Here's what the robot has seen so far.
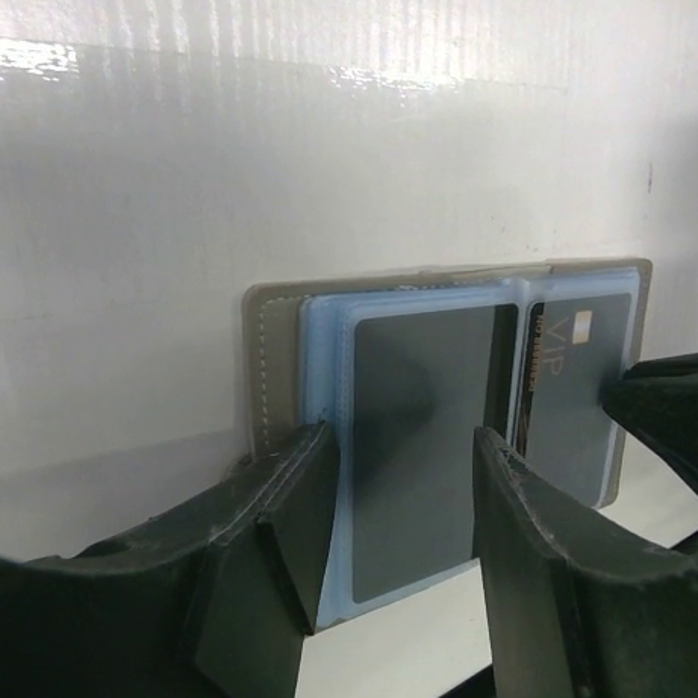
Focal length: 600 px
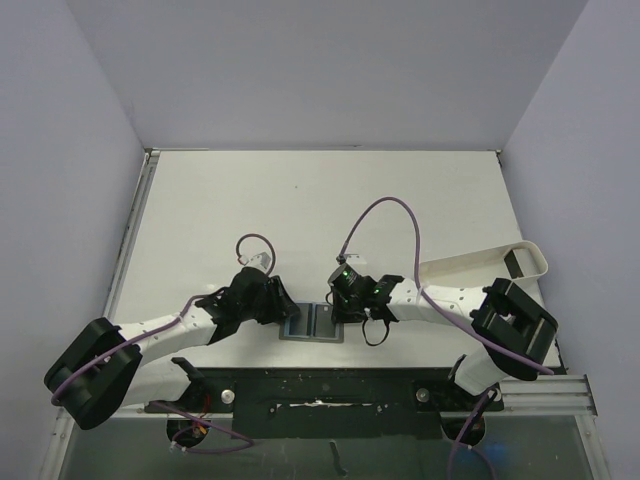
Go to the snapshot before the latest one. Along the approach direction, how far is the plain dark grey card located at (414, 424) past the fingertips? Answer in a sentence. The axial distance from the jaws to the plain dark grey card located at (414, 424) is 0.9 cm.
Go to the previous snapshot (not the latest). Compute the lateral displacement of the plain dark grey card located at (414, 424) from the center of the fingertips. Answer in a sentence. The sideways correction needed to align the end effector with the plain dark grey card located at (414, 424) is 0.3 cm to the right.
